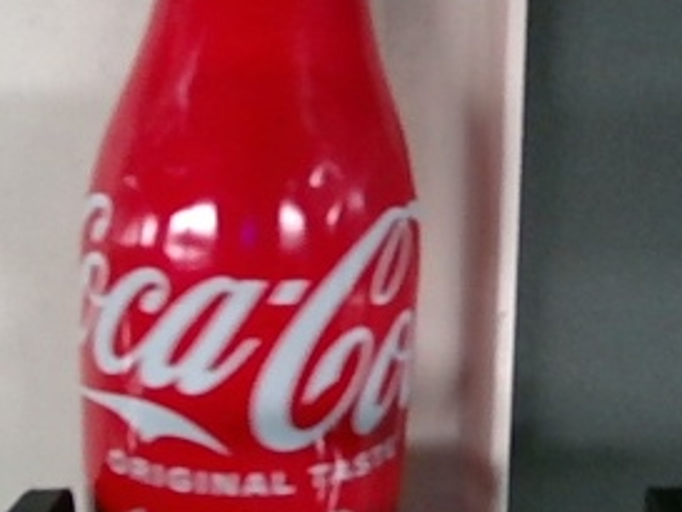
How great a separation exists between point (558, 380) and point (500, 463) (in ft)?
0.063

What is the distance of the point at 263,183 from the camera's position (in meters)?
0.129

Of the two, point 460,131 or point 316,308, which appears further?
point 460,131

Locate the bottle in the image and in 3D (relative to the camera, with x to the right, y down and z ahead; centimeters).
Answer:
(253, 300), at (-1.1, 0.6, 13.0)

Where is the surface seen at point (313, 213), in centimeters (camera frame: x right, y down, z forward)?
(-0.4, -0.6, 13.0)

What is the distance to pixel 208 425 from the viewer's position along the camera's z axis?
0.439ft

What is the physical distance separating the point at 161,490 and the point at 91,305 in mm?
28

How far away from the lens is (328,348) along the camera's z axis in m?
0.134

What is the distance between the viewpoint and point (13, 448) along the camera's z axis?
0.639 feet

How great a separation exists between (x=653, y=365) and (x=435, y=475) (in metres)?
0.047

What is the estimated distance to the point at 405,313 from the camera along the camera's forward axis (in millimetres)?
147

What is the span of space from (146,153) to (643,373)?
10.6cm

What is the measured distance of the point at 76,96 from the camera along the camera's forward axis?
0.586 feet

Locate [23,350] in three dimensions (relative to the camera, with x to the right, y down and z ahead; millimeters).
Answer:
(-60, 18, 190)

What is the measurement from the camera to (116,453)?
14.0 centimetres

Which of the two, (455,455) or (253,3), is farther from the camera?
(455,455)

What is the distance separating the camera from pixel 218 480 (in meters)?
0.136
